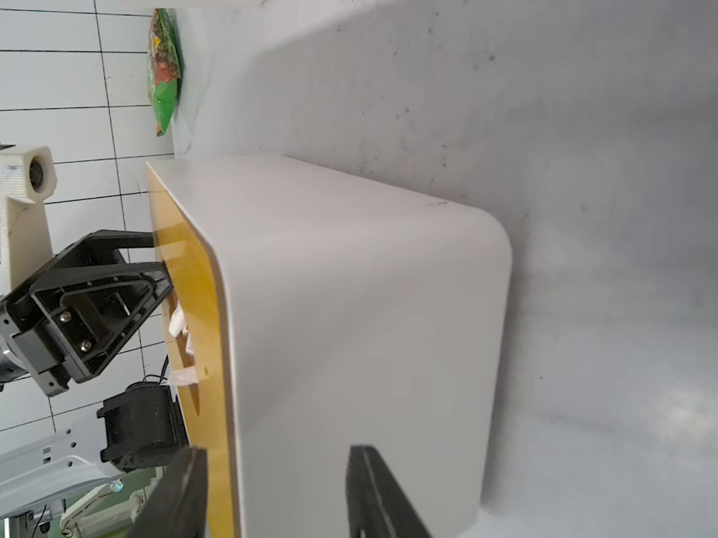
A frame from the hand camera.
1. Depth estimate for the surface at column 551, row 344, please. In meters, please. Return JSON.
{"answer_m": 0.149}
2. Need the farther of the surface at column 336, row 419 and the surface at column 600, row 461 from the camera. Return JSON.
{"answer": "surface at column 600, row 461"}
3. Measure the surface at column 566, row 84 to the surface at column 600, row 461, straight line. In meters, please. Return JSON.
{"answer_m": 0.103}
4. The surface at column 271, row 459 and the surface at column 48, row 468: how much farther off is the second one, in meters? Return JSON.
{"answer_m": 0.317}
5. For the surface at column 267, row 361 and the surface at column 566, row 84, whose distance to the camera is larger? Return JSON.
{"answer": "surface at column 566, row 84"}
